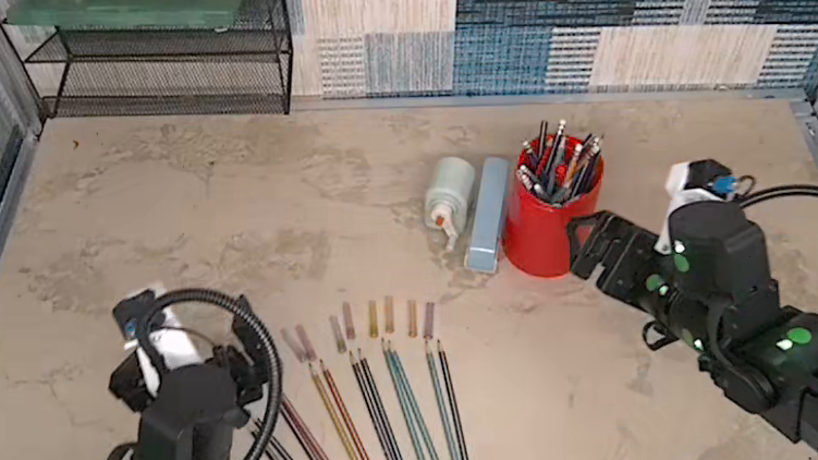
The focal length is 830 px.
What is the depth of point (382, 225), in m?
1.101
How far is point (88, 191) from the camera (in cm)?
113.8
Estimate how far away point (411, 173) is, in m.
1.155
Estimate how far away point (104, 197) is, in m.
1.139
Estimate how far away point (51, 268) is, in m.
1.056
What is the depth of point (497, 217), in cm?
102.7
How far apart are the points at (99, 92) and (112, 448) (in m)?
0.752
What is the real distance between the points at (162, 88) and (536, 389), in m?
0.707
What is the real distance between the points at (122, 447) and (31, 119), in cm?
77.2
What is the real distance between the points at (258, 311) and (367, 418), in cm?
19.6
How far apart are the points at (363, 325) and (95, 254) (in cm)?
36.8
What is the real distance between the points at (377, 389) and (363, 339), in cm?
6.7
